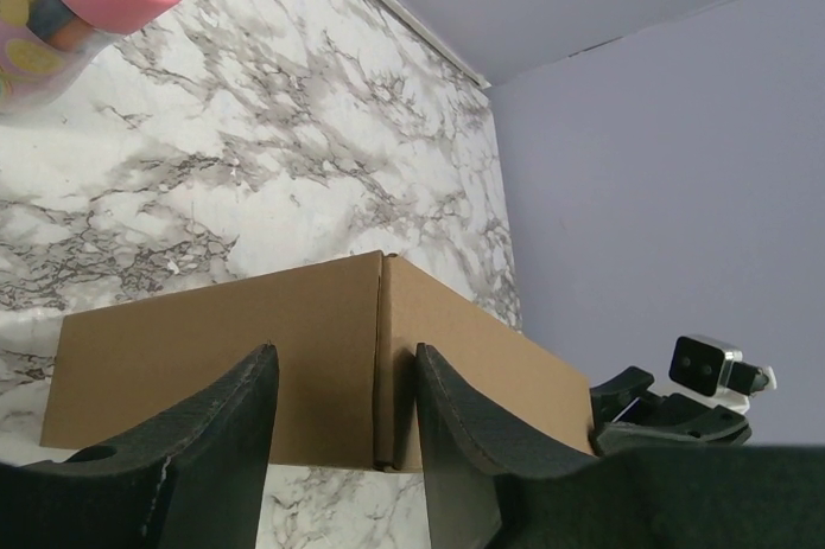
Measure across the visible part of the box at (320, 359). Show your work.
Physical span ~ 5.8 cm
Opposite edges: (315, 465), (325, 263)
Span in pixels = sqrt((325 - 315)**2 + (465 - 263)**2) = 202 px
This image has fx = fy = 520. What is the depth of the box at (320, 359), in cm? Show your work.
Distance = focal length * physical span / span in pixels = 520 * 5.8 / 202 = 14.9 cm
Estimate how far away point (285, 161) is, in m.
0.40
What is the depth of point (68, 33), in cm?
18.1
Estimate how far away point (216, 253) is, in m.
0.33
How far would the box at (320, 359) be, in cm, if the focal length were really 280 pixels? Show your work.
Distance = focal length * physical span / span in pixels = 280 * 5.8 / 202 = 8.0 cm
